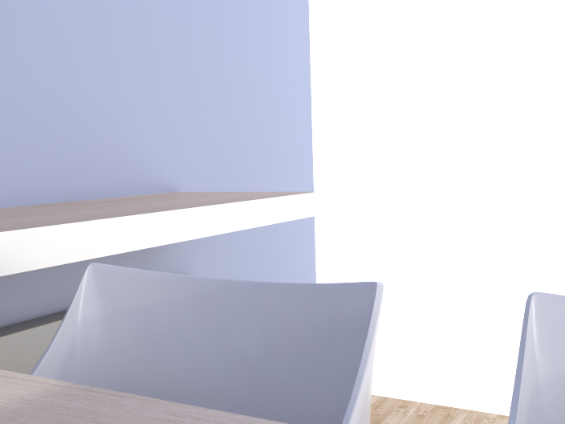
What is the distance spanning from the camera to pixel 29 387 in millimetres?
684

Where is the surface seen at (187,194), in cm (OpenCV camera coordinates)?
(-25, -5, 189)

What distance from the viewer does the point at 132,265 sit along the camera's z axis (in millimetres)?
1907

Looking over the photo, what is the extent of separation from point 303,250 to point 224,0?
101 cm

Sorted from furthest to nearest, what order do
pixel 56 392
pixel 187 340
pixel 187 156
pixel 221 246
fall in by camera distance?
1. pixel 221 246
2. pixel 187 156
3. pixel 187 340
4. pixel 56 392

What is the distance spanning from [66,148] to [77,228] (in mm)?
644

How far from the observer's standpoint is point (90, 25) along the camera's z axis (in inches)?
69.0

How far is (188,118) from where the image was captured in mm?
2115

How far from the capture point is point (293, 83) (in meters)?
2.69

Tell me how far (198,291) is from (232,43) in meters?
1.51

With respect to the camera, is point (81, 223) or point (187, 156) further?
point (187, 156)

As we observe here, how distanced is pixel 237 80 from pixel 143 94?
493 millimetres

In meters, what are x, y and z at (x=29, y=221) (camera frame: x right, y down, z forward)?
(-0.41, 0.02, 1.15)

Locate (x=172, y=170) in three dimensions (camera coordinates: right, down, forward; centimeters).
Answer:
(-32, -12, 206)

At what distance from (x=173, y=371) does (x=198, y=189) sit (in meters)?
1.24

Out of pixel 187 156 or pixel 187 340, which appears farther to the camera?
pixel 187 156

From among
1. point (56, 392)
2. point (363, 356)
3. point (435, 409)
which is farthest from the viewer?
point (435, 409)

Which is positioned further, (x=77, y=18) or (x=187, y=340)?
(x=77, y=18)

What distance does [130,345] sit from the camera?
98 cm

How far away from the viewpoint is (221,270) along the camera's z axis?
2283 millimetres

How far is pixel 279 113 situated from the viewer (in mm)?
2604

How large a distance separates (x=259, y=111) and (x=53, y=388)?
1877mm

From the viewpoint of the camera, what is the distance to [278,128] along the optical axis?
8.53ft
